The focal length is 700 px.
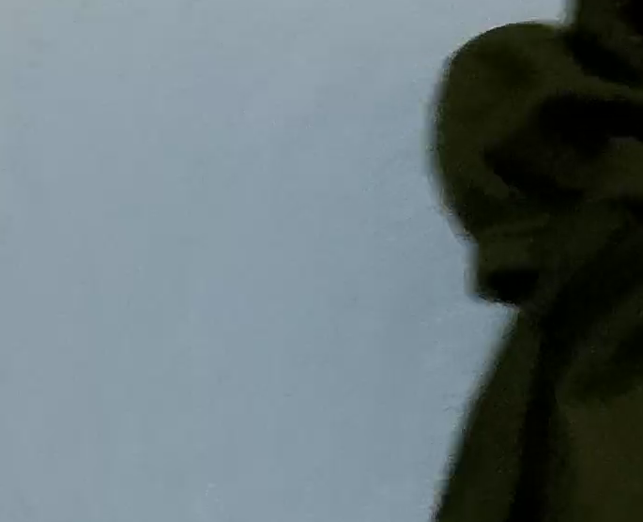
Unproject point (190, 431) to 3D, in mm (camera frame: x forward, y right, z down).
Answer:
(197, -38, 47)

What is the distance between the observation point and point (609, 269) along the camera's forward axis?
0.200m

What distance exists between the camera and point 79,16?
0.287 m

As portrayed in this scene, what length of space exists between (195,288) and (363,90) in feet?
0.343

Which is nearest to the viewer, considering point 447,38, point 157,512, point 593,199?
point 157,512

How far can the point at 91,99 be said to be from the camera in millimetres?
260

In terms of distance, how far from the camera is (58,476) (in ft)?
0.614

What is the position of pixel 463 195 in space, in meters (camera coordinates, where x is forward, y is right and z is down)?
(0.240, 0.048, -0.023)

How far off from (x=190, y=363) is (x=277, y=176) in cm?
7.4

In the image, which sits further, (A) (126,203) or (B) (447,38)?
(B) (447,38)

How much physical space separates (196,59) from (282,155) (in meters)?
0.062

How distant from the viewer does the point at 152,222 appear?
0.763ft

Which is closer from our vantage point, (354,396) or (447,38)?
(354,396)

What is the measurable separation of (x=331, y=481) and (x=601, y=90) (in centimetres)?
15.1

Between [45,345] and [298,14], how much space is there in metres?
0.171

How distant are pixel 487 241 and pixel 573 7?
3.82 inches

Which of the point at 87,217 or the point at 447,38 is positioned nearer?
the point at 87,217

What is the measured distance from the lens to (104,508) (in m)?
0.183

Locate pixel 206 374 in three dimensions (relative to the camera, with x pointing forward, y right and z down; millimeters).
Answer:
(206, -34, 32)

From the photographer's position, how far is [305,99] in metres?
0.266

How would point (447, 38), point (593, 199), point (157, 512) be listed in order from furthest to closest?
point (447, 38), point (593, 199), point (157, 512)

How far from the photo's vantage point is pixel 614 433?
0.174 meters

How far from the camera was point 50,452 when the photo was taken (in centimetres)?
19.1
